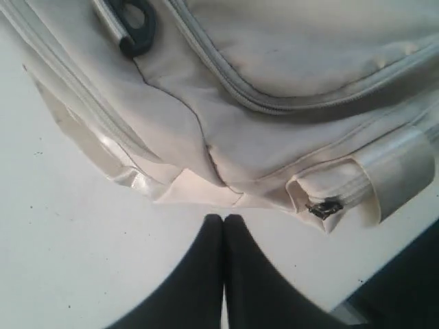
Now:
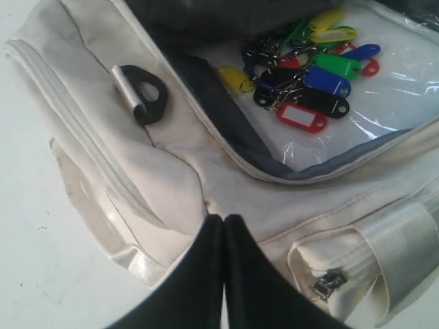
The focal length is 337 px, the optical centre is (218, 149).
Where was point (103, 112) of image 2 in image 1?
[84, 46]
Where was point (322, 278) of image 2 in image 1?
[319, 206]
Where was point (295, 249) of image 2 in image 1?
[295, 181]
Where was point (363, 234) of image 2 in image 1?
[361, 165]
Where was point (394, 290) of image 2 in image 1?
[386, 207]
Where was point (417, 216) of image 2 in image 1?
[415, 145]
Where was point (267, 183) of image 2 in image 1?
[265, 112]
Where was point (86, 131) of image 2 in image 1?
[69, 71]
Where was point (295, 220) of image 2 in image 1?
[296, 154]
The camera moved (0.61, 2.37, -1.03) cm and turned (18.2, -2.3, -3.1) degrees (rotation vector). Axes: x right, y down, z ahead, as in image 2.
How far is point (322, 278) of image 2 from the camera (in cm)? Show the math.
Match in image 1: (319, 206)
Lens distortion: small
Without the rotation = (319, 206) rotated by (-18.2, 2.3, 3.1) degrees = (340, 335)
Shift in y = 335 − 278 = 57 px
Pixels from centre = 335 − 149 = 186 px
Depth = (focal length × move down − pixels from centre × move ahead) ÷ shift = (337 × 2.37 − 186 × (-1.03)) ÷ 57 = (798.69 − (-191.58)) ÷ 57 = 990.27 ÷ 57 = 17.4 cm
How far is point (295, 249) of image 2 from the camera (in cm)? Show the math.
Match in image 1: (295, 181)
Lens distortion: small
Without the rotation = (295, 181) rotated by (-18.2, 2.3, 3.1) degrees = (312, 303)
Shift in y = 303 − 249 = 54 px
Pixels from centre = 303 − 149 = 154 px
Depth = (focal length × move down − pixels from centre × move ahead) ÷ shift = (337 × 2.37 − 154 × (-1.03)) ÷ 54 = (798.69 − (-158.62)) ÷ 54 = 957.31 ÷ 54 = 17.7 cm
